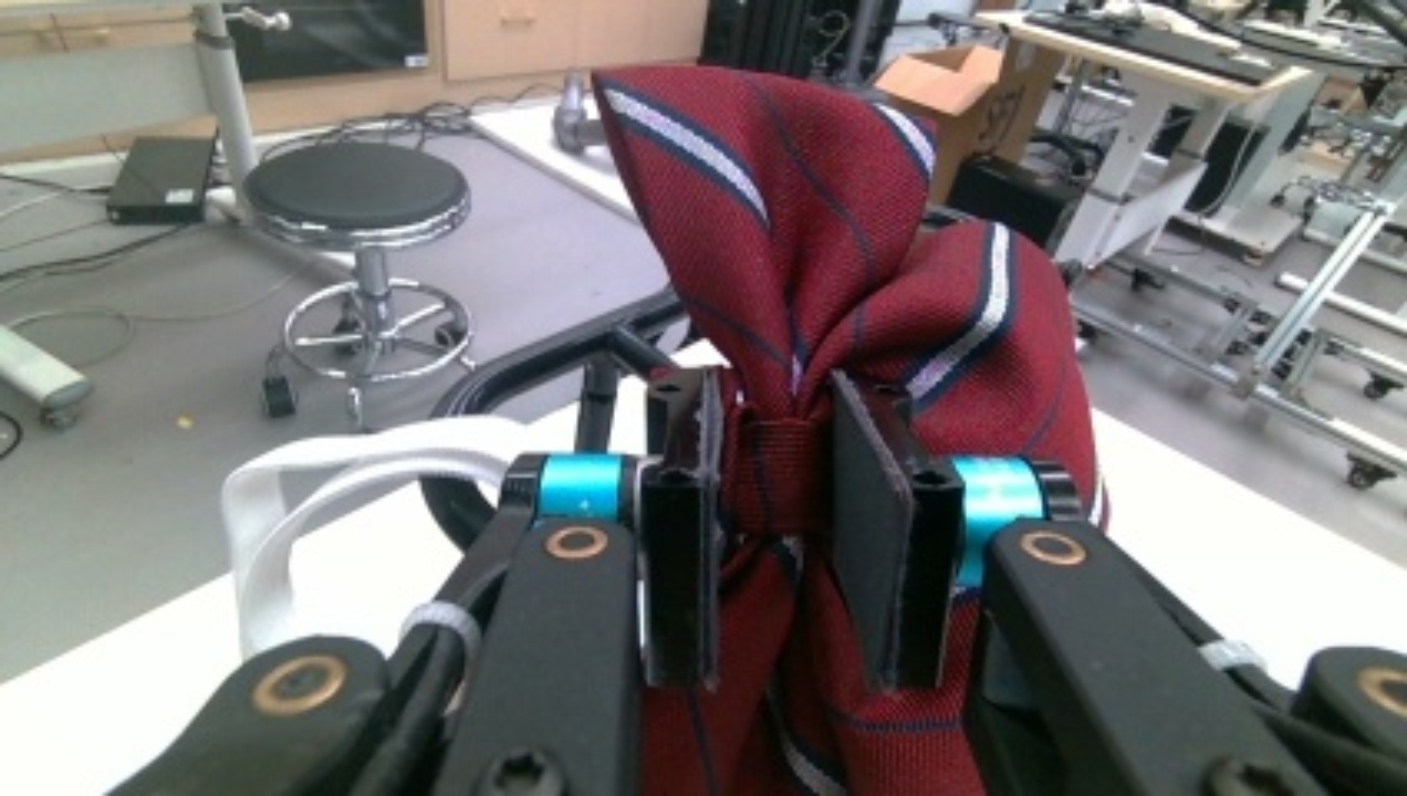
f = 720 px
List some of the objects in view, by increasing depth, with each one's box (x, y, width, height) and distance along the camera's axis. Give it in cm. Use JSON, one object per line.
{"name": "black round stool", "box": [246, 143, 225, 282], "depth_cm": 103.1}
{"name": "black keyboard", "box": [1025, 13, 256, 73], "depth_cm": 160.2}
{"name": "black flat box", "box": [106, 136, 110, 90], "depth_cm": 172.5}
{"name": "black flat box", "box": [946, 156, 136, 96], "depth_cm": 186.0}
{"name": "cardboard box", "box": [876, 40, 189, 162], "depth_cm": 192.6}

